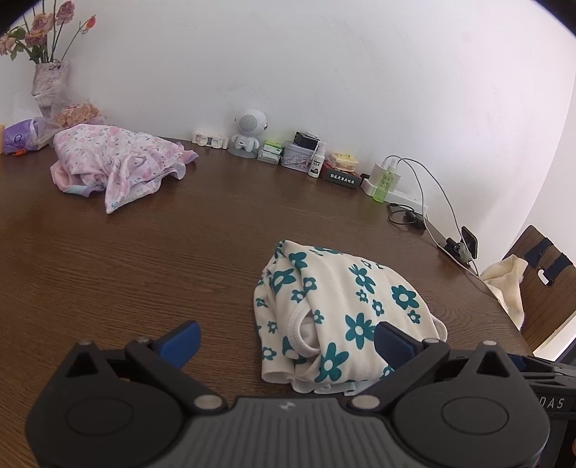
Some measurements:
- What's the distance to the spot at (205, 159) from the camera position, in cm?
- ~56.0 cm
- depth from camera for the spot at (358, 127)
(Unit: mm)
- ~695 mm
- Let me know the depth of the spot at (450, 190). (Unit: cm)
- ~82.0 cm
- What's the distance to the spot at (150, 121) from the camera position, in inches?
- ~24.7 in
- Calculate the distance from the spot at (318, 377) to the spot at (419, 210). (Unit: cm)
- ~72.3 cm
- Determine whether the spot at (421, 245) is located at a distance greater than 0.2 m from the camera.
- yes
